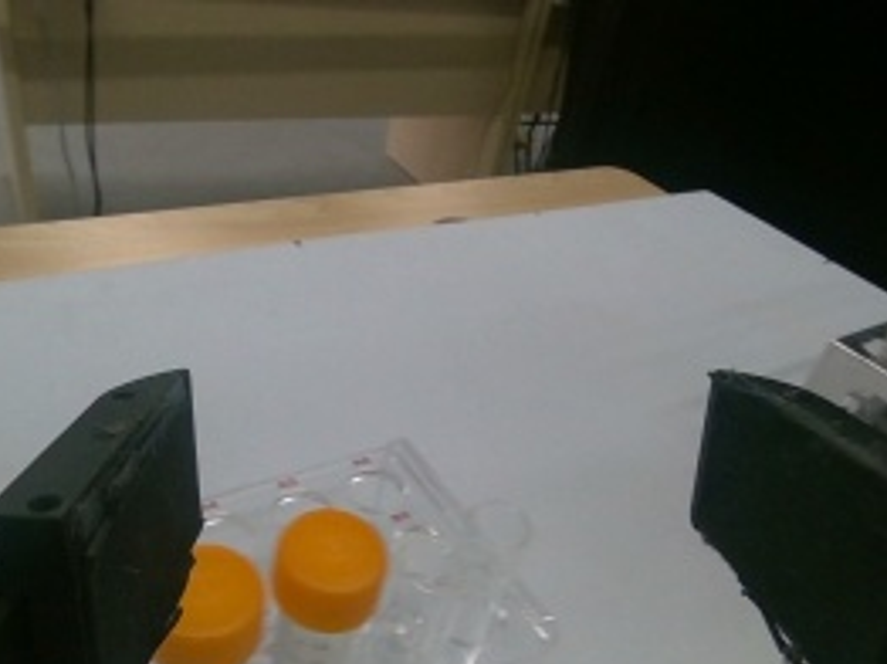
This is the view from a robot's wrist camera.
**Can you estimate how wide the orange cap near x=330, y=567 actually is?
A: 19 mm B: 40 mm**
A

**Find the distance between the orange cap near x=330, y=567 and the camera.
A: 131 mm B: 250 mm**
A

